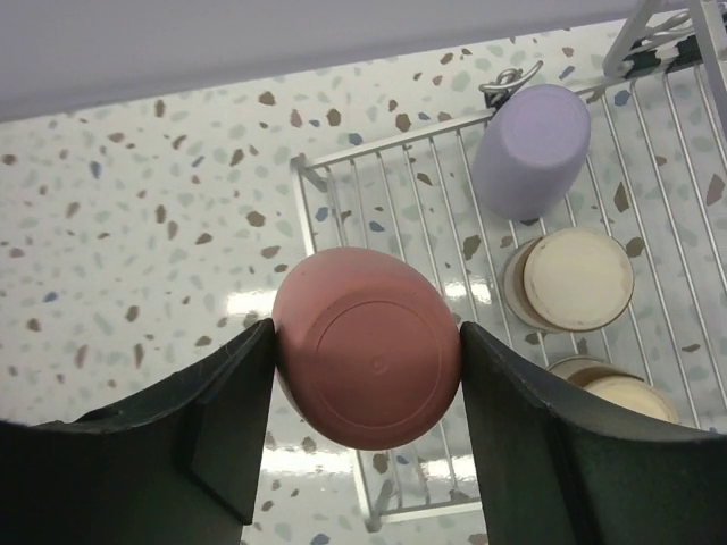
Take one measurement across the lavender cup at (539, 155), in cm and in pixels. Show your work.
Physical size ≈ 6.4 cm
Edges: (487, 129), (577, 174)
Apparent size = √((577 - 487)² + (174 - 129)²) = 101 px
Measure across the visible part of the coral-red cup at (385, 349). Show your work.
Physical size ≈ 5.4 cm
Edges: (278, 349), (460, 349)
Apparent size = 460 - 278 = 182 px
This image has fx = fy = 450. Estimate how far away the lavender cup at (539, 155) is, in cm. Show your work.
Depth = focal length · physical size / apparent size = 450 · 6.4 / 101 = 28.5 cm
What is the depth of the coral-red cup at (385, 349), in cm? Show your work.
Depth = focal length · physical size / apparent size = 450 · 5.4 / 182 = 13.4 cm
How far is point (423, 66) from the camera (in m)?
0.435
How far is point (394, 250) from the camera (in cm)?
43.0
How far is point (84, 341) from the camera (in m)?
0.491
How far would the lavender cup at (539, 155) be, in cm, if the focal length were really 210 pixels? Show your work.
Depth = focal length · physical size / apparent size = 210 · 6.4 / 101 = 13.3 cm
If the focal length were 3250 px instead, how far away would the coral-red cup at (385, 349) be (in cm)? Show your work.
Depth = focal length · physical size / apparent size = 3250 · 5.4 / 182 = 96.4 cm
